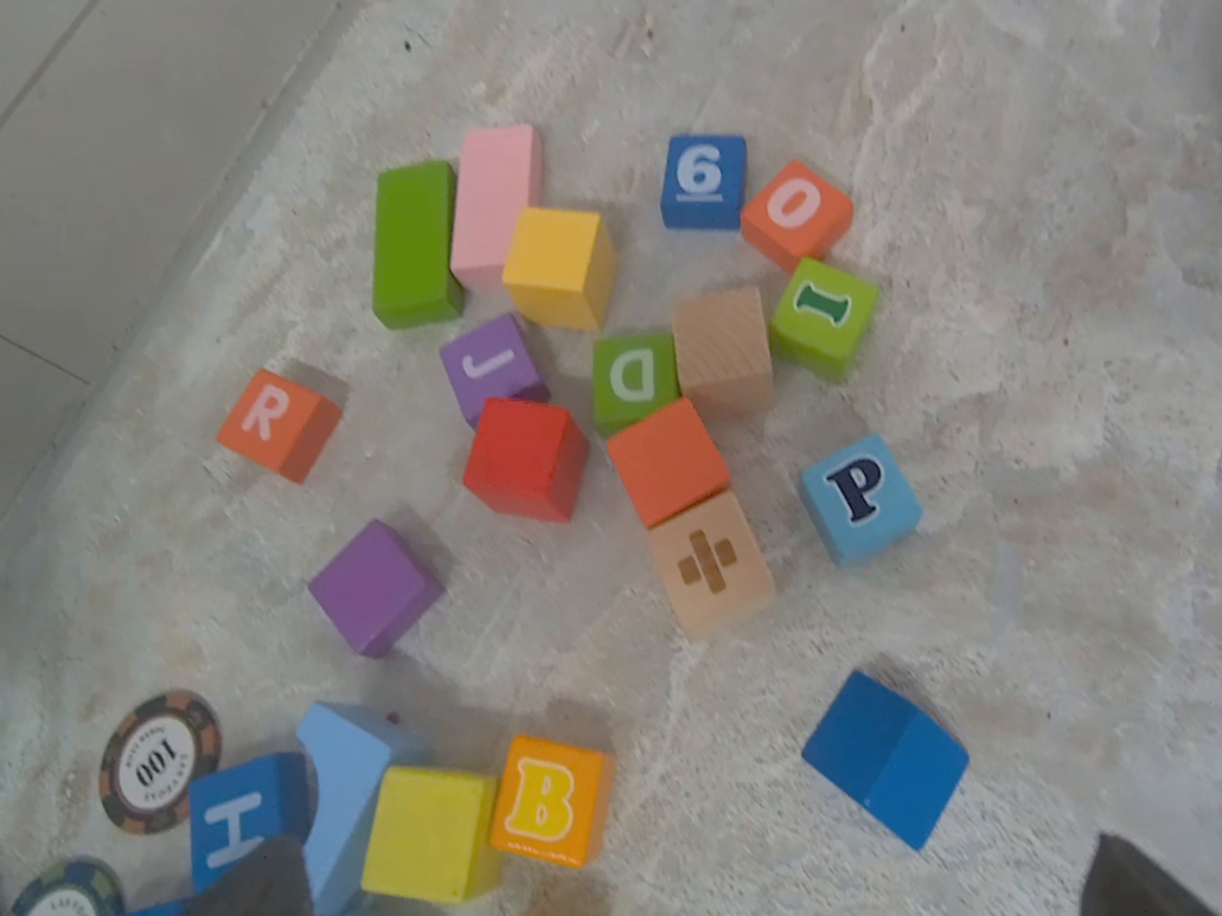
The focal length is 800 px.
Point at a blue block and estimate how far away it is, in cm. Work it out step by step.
Pixel: (862, 500)
Edge pixels: (815, 525), (905, 476)
Apparent size = sqrt((905 - 815)**2 + (525 - 476)**2) = 102 px
Actual size ~ 3.0 cm
Depth = focal length * actual size / apparent size = 800 * 3.0 / 102 = 23.5 cm
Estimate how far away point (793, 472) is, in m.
0.264
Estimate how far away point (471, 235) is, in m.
0.299
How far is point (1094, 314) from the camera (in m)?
0.269
